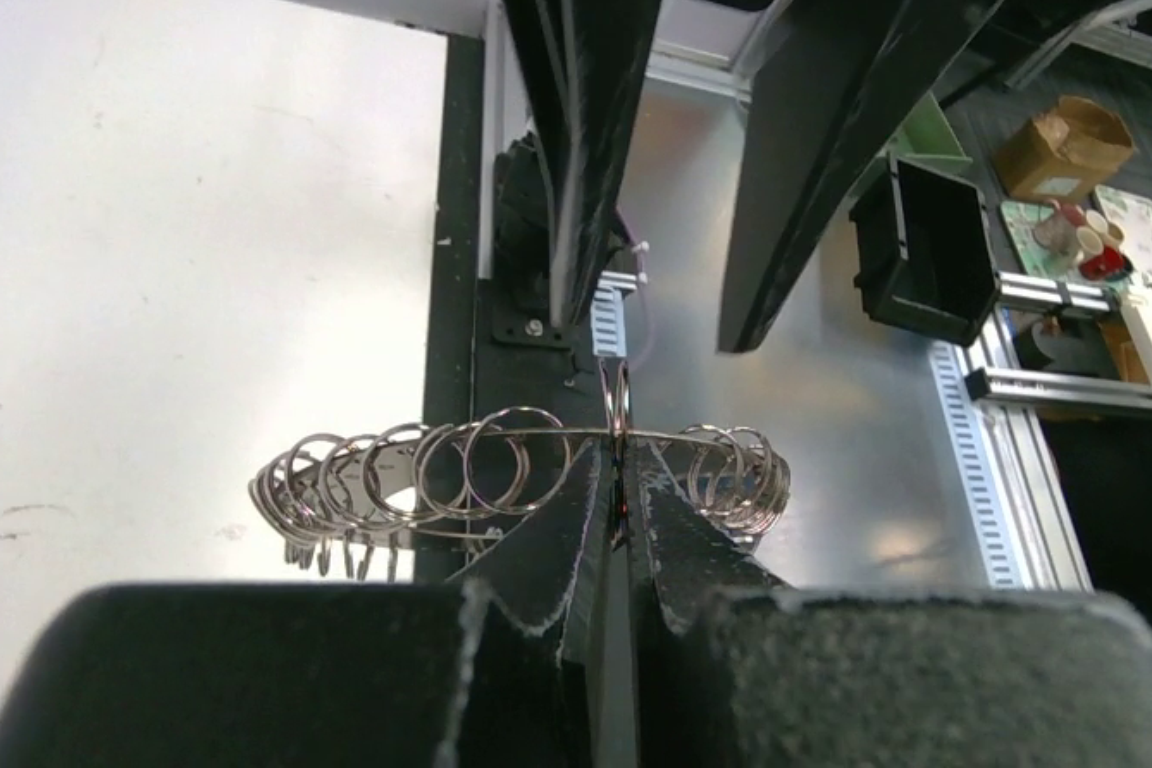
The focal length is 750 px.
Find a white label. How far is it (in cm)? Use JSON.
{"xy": [1056, 186], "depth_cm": 243.9}
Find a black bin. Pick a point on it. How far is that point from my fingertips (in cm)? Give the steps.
Where the fingertips would meet: pixel (624, 454), depth ≈ 14.9 cm
Black bin: pixel (944, 272), depth ≈ 80.4 cm
Forward = object depth - fingertip depth = 80.4 - 14.9 = 65.5 cm
Right of the fingertips ≈ 33.8 cm
Down from the fingertips ≈ -11.5 cm
Distance = sqrt(forward^2 + right^2 + down^2) = sqrt(65.5^2 + 33.8^2 + (-11.5)^2) = 74.6 cm
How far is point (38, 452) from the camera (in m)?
0.454
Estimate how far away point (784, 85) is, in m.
0.149
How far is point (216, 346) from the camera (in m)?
0.520
